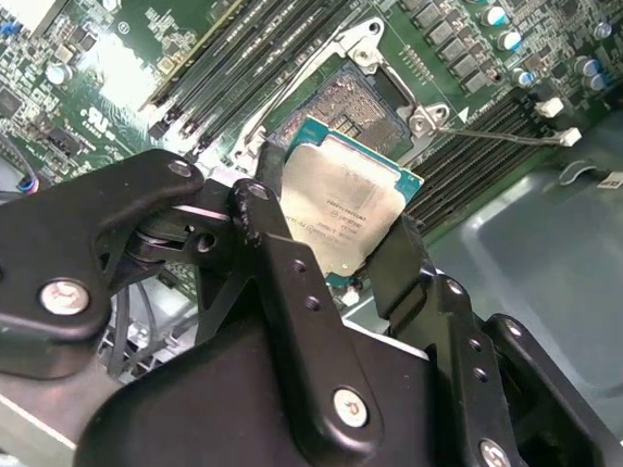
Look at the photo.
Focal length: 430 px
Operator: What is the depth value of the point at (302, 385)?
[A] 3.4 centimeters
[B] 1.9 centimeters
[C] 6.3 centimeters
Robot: C
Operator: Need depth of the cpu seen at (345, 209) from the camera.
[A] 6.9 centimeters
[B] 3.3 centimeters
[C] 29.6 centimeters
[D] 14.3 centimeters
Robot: D
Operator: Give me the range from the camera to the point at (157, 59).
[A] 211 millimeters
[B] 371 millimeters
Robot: A
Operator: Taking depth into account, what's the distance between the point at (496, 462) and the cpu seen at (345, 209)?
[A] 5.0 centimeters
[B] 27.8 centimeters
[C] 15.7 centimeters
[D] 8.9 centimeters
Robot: D
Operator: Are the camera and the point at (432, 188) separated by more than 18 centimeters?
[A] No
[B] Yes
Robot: B
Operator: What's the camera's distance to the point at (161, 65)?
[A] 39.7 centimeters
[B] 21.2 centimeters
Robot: B
